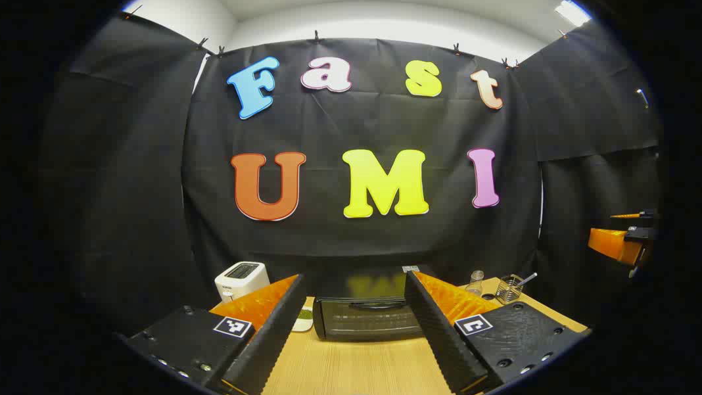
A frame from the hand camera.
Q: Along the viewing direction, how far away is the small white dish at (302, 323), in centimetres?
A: 54.3 centimetres
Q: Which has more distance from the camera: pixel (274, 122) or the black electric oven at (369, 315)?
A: Pixel (274, 122)
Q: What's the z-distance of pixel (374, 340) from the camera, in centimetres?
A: 45.9 centimetres
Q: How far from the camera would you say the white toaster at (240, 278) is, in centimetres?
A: 55.8 centimetres
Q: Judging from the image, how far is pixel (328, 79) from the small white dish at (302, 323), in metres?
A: 1.110 metres
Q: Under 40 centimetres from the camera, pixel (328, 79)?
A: No
